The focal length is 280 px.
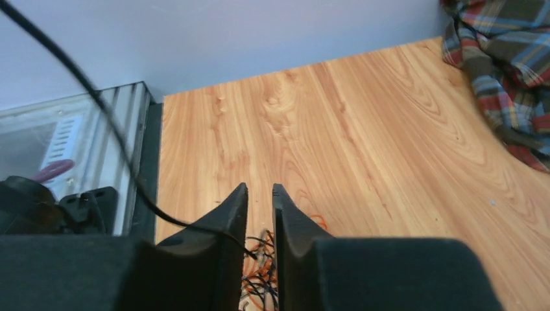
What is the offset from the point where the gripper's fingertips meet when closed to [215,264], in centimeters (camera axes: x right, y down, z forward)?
(-0.6, 0.4, -8.9)

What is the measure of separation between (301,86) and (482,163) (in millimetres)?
251

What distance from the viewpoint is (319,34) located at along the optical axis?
1.524 feet

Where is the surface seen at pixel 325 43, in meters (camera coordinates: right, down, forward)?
(0.092, -0.190, 0.480)

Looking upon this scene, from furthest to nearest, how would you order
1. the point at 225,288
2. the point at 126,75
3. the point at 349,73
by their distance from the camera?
the point at 126,75 → the point at 349,73 → the point at 225,288

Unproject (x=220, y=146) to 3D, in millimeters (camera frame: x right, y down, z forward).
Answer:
(-69, -10, 372)

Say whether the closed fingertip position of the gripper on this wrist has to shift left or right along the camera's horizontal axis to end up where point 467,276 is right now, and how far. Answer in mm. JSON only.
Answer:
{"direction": "right", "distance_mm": 28}

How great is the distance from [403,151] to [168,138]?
1.016 feet

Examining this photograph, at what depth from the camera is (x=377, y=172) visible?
32.2 cm

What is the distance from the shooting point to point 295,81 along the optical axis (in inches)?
17.06

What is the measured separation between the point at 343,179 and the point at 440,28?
0.379 meters

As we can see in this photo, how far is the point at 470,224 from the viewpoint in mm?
275

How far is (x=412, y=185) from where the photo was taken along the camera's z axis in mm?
307

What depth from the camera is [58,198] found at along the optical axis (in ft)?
1.128

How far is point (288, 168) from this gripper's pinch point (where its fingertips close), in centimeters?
19.2

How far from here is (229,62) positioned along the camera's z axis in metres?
0.476

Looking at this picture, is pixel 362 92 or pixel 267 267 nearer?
pixel 267 267

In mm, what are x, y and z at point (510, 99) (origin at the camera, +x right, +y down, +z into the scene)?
(278, -64, 323)

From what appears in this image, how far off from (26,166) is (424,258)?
50.1cm

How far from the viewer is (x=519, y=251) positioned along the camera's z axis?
0.839 feet

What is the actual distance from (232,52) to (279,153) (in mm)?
214

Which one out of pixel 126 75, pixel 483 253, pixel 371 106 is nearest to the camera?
pixel 483 253

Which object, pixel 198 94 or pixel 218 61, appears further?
pixel 218 61

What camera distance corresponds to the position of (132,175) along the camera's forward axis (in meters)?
0.353

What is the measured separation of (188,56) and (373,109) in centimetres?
30.2

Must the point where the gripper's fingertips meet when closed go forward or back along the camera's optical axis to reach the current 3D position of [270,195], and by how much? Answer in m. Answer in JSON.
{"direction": "forward", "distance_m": 0.171}

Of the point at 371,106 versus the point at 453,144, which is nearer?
the point at 453,144
